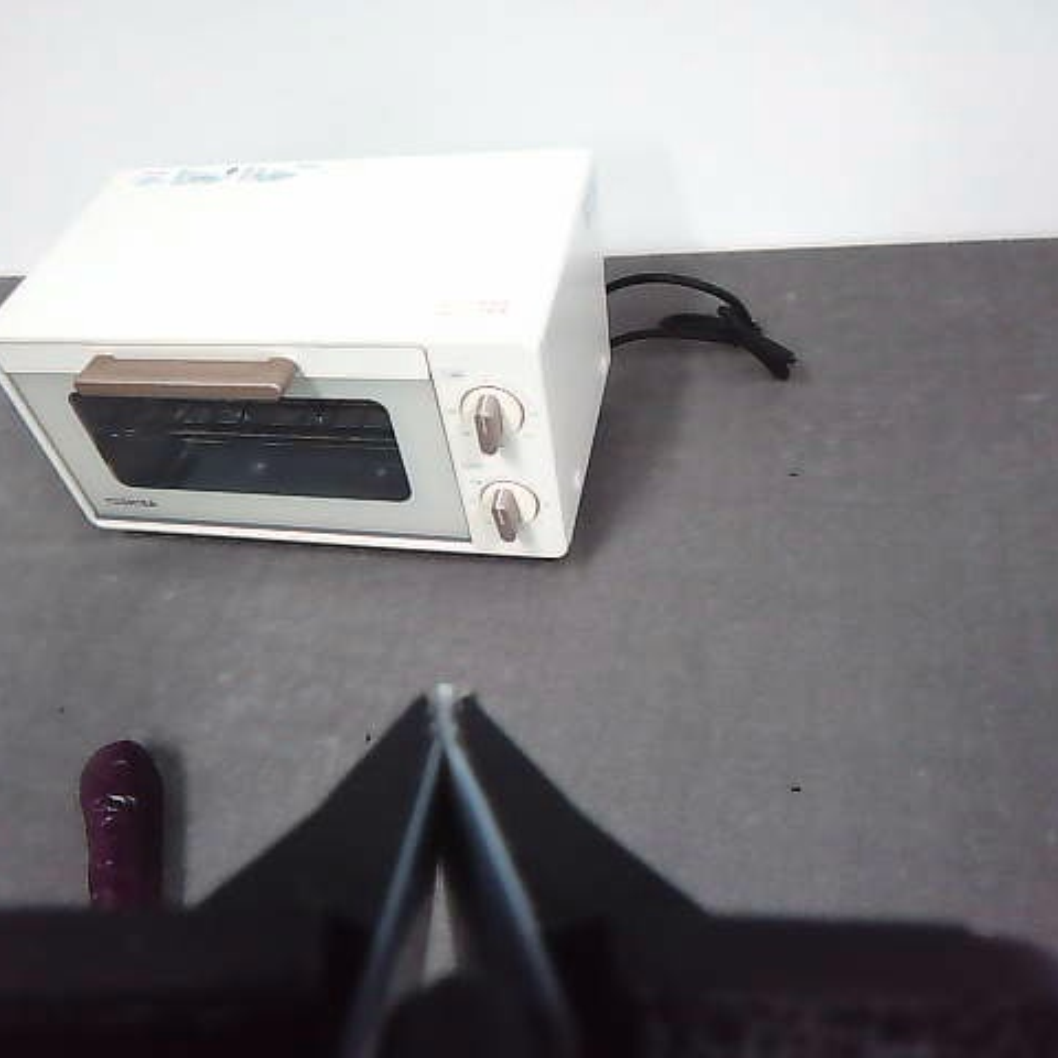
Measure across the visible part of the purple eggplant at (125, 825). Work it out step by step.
Real size ≈ 4.1 cm
Opposite edges: (87, 825), (162, 825)
Size in pixels = 162 - 87 = 75 px
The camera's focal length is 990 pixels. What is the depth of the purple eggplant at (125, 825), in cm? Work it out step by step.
Depth = focal length * real size / size in pixels = 990 * 4.1 / 75 = 54.1 cm
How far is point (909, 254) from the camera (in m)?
0.858
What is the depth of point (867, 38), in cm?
75.5
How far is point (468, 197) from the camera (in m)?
0.639
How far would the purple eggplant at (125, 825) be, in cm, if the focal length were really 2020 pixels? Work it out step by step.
Depth = focal length * real size / size in pixels = 2020 * 4.1 / 75 = 110.4 cm
